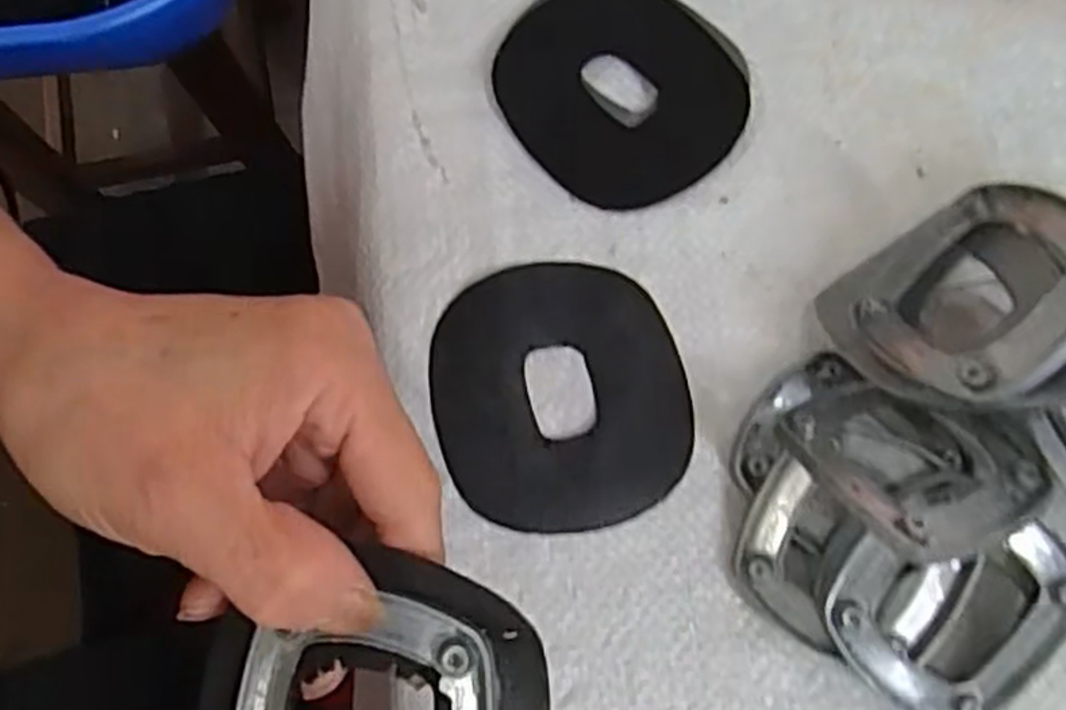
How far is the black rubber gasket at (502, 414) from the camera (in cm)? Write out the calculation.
Edges: (561, 262), (561, 535)
Physical size: about 8.4 cm
Size in pixels = 535 - 262 = 273 px
Focal length: about 900 px
Depth = focal length * physical size / size in pixels = 900 * 8.4 / 273 = 27.7 cm
